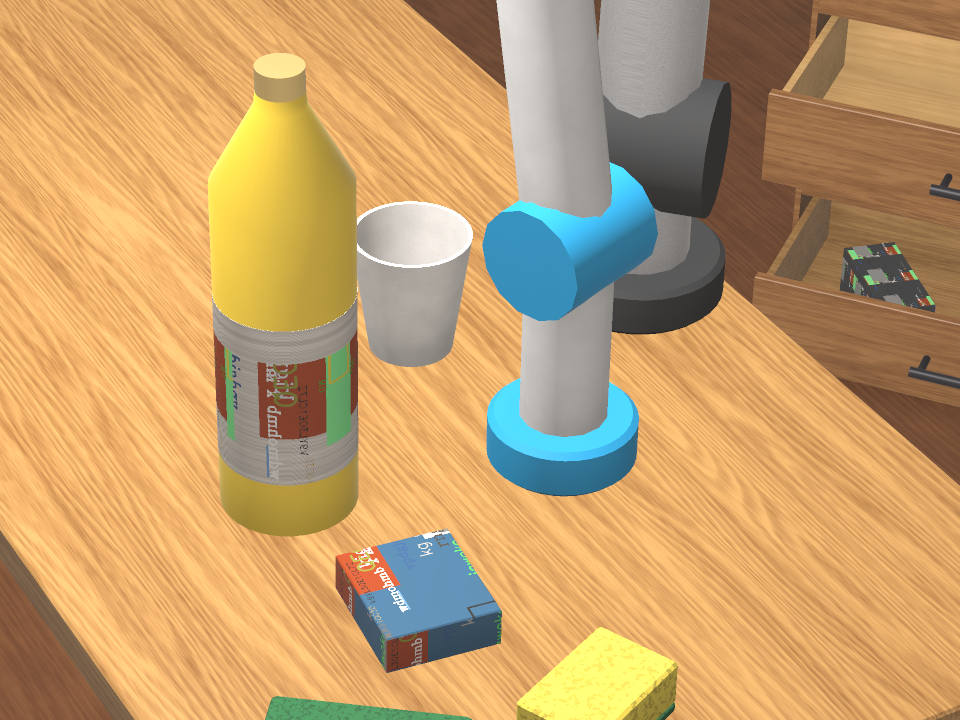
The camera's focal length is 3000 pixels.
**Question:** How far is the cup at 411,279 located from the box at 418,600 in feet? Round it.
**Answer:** 1 ft

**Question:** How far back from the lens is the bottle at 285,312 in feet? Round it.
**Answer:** 6 ft

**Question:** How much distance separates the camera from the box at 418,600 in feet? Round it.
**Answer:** 6 ft

